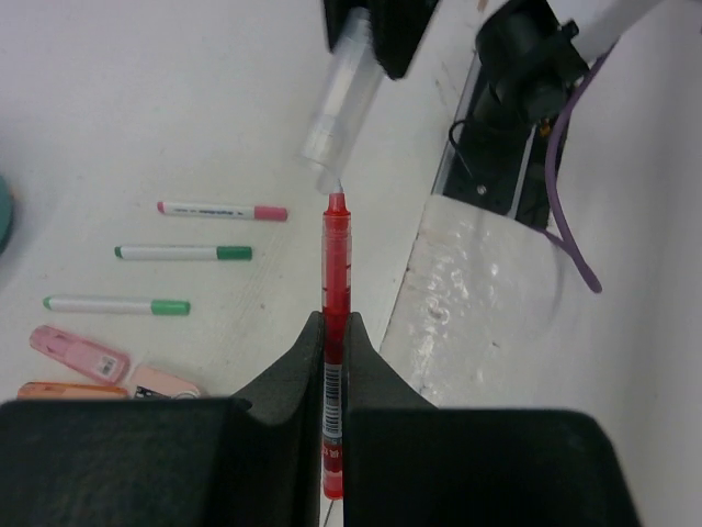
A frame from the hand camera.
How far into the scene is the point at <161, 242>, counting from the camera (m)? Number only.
0.402
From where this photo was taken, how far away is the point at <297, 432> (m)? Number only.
0.054
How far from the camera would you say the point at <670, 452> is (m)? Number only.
0.376
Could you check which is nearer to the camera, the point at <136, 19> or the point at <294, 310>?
point at <294, 310>
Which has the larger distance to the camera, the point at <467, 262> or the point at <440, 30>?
point at <440, 30>
